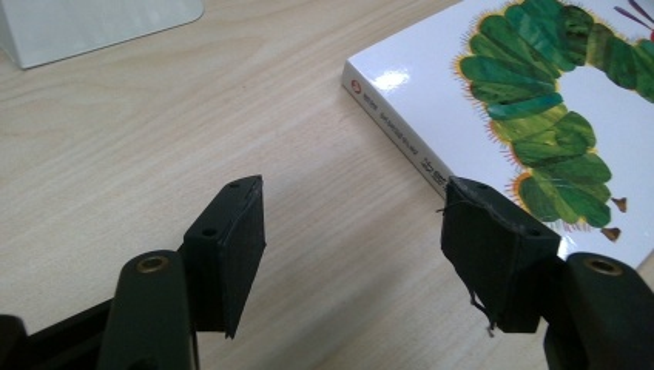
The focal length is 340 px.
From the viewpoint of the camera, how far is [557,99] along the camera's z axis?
0.145 meters

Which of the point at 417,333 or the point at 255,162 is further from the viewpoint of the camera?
the point at 255,162

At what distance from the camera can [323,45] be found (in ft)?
0.549

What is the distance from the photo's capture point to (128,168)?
13.2 cm

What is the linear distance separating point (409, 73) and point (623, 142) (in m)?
0.094

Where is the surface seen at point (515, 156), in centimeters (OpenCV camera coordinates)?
(7.5, -1.1, 13.2)

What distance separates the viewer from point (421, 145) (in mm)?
133

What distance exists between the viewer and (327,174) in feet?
0.455

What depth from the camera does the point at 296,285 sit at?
12.0cm

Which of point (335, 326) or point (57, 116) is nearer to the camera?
point (335, 326)

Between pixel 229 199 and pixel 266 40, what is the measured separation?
11.2cm

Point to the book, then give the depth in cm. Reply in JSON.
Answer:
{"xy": [540, 108], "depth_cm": 14.2}

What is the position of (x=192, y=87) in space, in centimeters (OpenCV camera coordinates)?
(-6.1, -4.4, 15.0)

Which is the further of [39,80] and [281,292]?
[39,80]

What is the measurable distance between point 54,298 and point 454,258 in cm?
12.8

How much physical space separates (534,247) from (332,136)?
0.095 metres

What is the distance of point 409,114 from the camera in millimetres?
136

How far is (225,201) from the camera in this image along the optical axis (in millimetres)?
82
